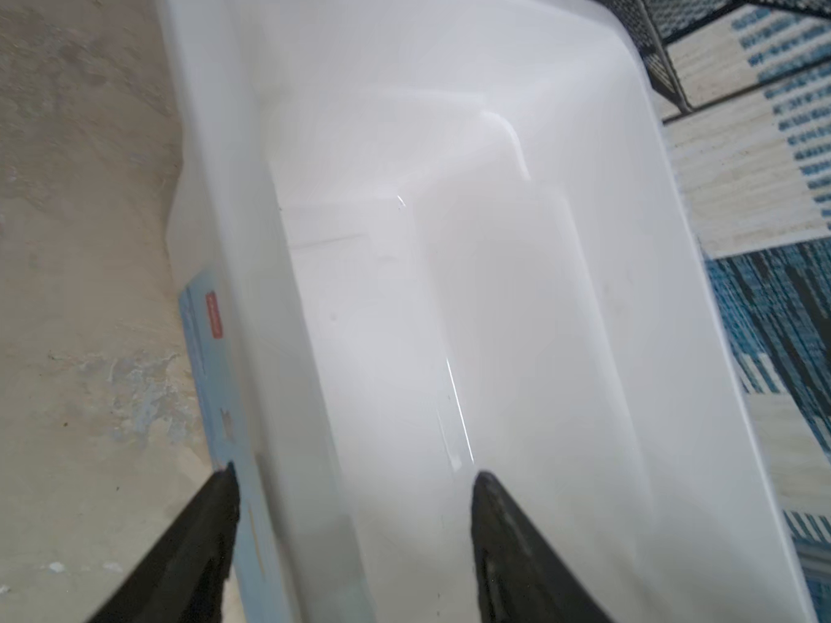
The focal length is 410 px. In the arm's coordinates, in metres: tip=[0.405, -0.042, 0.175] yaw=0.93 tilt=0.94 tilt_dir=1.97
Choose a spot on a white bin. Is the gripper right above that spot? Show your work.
White bin: at (449, 311)
Spot straight below the gripper: (179, 444)
Gap right in the picture ≈ 0.166 m
Gap up in the picture ≈ 0.077 m
Picture right, in the arm's axes = (cos(yaw), sin(yaw)) = (cos(0.93), sin(0.93)) = (0.598, 0.802)
Picture up, in the arm's axes = (-sin(yaw), cos(yaw)) = (-0.802, 0.598)
Move = gap right × picture right + gap up × picture up = 0.166 × (0.598, 0.802) + 0.077 × (-0.802, 0.598) = (0.038, 0.179) m
New position = tip + move = (0.405, -0.042) + (0.038, 0.179) = (0.443, 0.137) m
Distance to move = √(0.038² + 0.179²) = 0.183 m
Lined up (within 0.02 m)? 0.183 ≥ 0.02, so no
